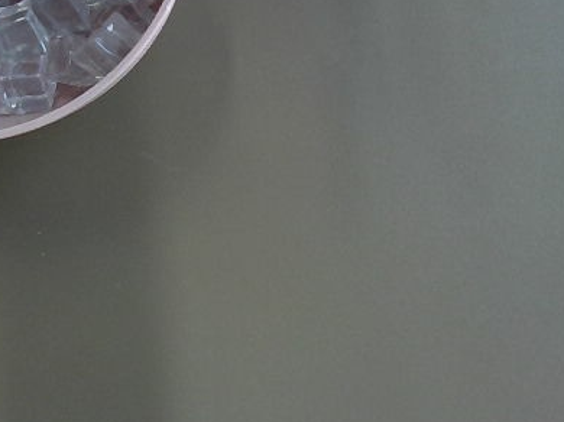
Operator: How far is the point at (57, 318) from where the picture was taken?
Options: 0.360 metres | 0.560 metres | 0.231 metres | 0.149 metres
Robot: 0.360 metres
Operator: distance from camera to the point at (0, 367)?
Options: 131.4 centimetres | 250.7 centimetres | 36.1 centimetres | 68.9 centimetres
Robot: 36.1 centimetres
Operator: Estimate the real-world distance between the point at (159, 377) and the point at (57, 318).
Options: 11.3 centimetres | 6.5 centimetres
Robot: 6.5 centimetres
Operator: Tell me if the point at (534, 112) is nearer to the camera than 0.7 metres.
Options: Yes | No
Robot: Yes
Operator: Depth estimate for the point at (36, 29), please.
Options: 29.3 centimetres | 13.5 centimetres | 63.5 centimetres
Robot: 29.3 centimetres
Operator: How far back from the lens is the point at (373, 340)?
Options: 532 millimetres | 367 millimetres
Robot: 367 millimetres
